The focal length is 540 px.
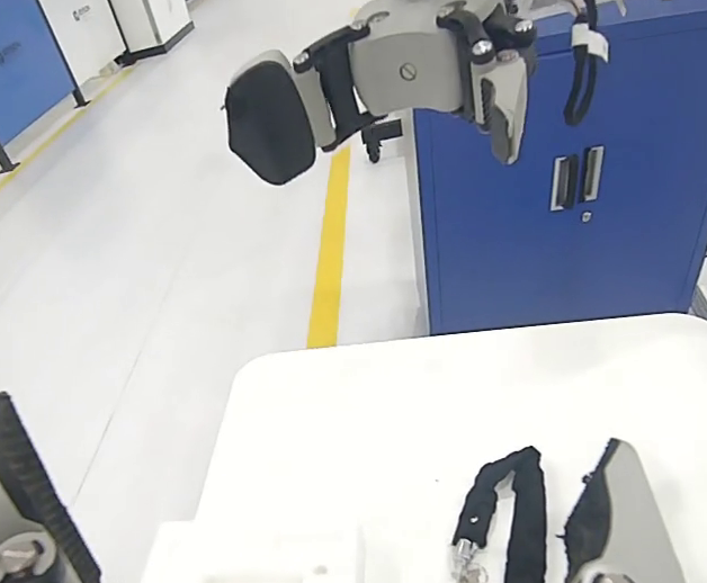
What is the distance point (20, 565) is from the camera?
73 millimetres

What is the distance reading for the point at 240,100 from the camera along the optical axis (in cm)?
27.6

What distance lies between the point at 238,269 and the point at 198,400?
2.381ft

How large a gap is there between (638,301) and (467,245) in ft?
1.46

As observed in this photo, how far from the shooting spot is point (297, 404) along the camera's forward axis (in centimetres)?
65.3

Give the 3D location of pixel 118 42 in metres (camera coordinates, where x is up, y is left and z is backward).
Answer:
(2.387, 2.267, -5.587)

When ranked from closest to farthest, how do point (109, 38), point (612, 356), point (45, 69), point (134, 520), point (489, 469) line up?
point (489, 469) < point (612, 356) < point (134, 520) < point (45, 69) < point (109, 38)

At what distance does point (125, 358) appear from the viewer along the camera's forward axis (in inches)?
71.70

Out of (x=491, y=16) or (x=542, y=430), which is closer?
(x=491, y=16)

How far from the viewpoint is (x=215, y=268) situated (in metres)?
2.22

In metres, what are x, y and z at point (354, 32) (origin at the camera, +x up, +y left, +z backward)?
(0.121, 0.000, -0.284)

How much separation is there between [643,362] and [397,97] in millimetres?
478

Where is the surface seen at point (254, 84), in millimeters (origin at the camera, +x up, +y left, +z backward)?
(95, 46, -273)

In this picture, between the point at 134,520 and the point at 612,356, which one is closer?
the point at 612,356

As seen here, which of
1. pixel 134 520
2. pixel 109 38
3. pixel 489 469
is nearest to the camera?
pixel 489 469

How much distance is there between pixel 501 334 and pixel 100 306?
187.0 cm

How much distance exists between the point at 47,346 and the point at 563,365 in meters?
1.94

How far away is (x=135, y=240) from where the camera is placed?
2.59 metres

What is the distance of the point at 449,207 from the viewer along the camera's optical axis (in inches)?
47.48

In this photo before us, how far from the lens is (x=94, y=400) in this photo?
1.66 metres

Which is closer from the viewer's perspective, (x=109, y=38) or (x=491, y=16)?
(x=491, y=16)

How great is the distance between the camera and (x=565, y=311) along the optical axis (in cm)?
134.4

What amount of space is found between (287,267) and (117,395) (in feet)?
2.62
